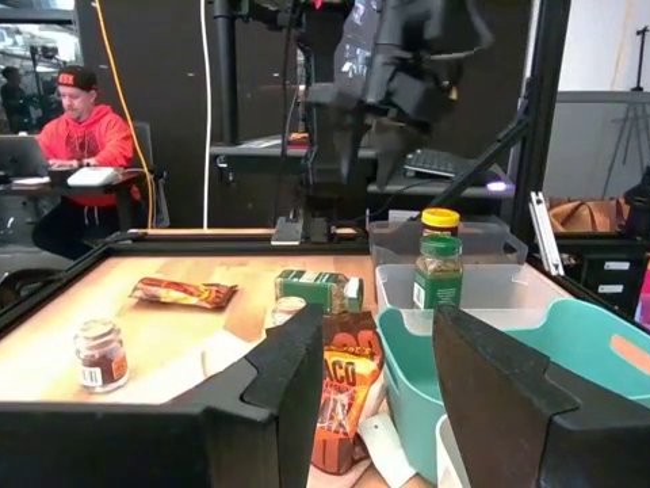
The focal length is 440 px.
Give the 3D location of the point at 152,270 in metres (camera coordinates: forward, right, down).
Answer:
(0.709, -0.280, 0.043)

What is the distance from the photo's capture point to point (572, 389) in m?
0.063

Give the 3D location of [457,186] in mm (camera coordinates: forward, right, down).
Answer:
(763, 230, -100)

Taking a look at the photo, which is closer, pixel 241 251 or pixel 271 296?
pixel 271 296

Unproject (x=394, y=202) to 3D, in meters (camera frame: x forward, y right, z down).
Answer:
(1.120, 0.178, -0.105)

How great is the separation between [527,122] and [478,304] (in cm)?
35.9

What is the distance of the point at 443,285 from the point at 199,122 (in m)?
2.953

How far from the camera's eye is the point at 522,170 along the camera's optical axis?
2.469 feet

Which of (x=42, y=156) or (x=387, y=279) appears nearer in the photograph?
(x=387, y=279)

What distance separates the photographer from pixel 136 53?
302.0 cm

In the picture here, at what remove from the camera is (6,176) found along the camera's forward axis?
2.104 metres

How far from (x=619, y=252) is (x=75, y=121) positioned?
2.909 m

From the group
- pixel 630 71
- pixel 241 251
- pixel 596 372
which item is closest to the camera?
pixel 596 372

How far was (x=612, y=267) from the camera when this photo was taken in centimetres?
79.7

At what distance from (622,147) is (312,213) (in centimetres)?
109.2

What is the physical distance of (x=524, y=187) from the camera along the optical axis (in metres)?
0.758

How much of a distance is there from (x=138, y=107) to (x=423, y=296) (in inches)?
124.52

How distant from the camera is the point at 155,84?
10.046ft

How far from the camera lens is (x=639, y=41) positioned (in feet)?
9.525

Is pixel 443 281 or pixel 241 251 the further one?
pixel 241 251

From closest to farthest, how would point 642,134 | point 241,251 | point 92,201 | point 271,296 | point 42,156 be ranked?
1. point 271,296
2. point 241,251
3. point 642,134
4. point 42,156
5. point 92,201

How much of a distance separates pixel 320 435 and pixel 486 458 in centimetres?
25.3

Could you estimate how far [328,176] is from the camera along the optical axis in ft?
2.395
